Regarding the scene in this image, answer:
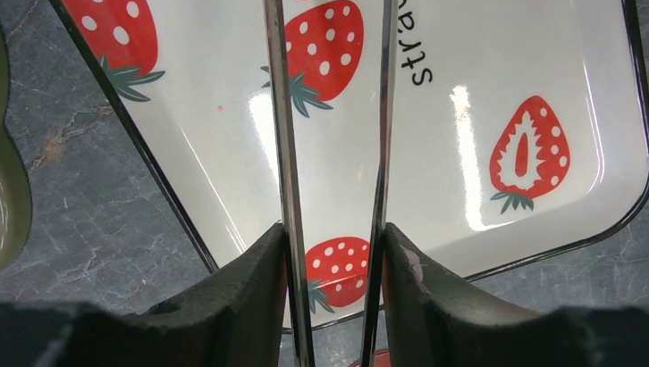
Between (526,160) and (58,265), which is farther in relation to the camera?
(58,265)

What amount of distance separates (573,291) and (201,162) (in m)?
0.257

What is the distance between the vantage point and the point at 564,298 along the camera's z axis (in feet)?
0.835

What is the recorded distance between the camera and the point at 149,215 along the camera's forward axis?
10.04 inches

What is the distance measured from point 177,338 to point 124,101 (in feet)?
0.669

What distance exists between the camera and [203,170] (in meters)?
0.237

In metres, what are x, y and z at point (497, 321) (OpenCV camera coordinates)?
(0.027, 0.022, 0.059)

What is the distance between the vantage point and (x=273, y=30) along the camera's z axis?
0.207m

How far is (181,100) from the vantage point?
0.224m

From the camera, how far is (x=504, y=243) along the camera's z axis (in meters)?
0.237

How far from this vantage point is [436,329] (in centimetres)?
6.1

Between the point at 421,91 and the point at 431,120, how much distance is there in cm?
1.8

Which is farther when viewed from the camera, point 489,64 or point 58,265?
point 58,265

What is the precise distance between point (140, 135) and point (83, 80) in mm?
49

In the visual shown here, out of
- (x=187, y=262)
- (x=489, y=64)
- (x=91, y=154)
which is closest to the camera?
(x=489, y=64)

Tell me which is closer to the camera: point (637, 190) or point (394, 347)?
point (394, 347)

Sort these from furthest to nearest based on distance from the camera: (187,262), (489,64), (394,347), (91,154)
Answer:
1. (187,262)
2. (91,154)
3. (489,64)
4. (394,347)

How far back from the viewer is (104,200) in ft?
0.832

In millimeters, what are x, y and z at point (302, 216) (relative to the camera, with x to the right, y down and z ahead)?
(-14, 21, 244)

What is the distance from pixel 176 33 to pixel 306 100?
0.078 meters

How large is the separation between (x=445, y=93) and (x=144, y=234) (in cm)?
21.0

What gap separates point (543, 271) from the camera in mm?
249

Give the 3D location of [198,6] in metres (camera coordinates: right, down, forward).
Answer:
(-0.066, -0.094, 0.207)
